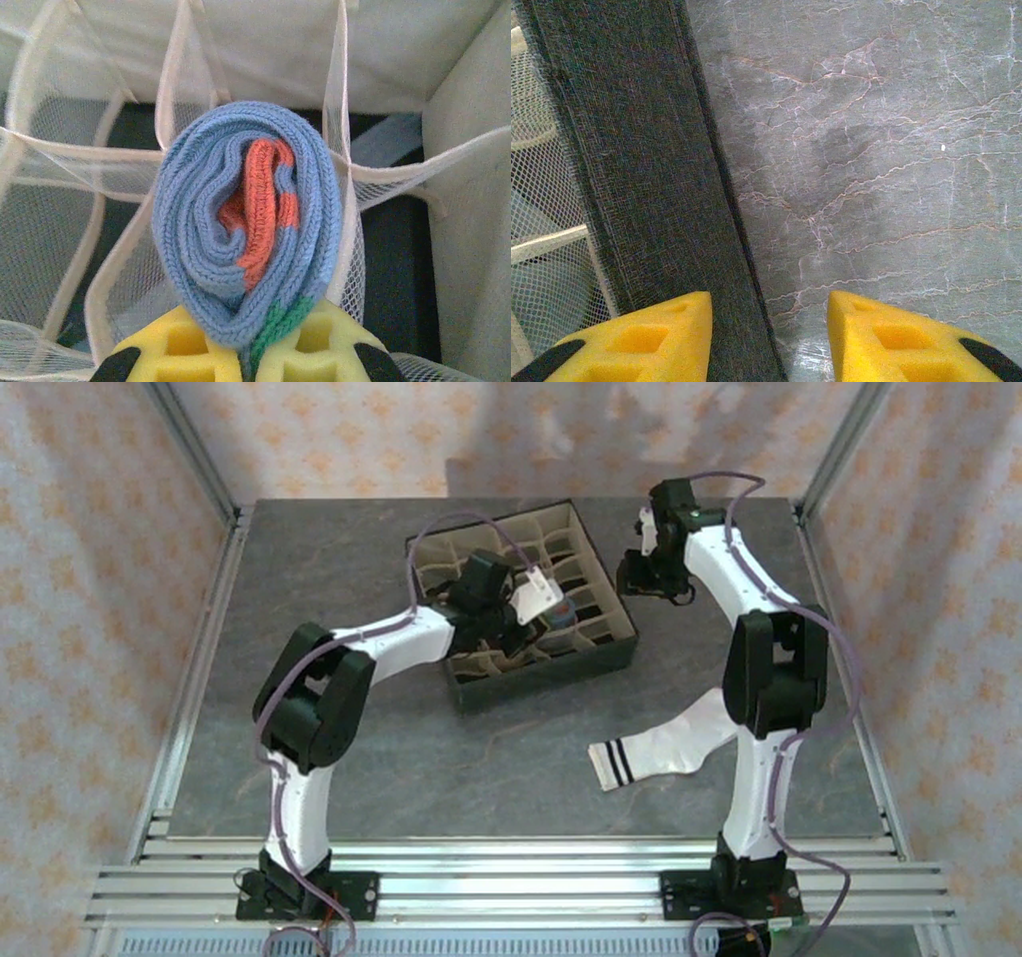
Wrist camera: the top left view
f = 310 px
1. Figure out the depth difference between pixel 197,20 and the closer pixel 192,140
by 0.080 m
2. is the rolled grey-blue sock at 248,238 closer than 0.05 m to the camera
Nope.
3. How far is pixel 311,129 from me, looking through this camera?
It's 0.076 m away.
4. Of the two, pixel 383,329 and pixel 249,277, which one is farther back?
Looks like pixel 383,329.
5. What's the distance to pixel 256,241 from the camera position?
I'd estimate 0.067 m.
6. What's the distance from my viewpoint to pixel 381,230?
The camera is 0.169 m from pixel 381,230.
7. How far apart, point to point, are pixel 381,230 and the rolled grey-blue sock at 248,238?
Roughly 0.123 m.
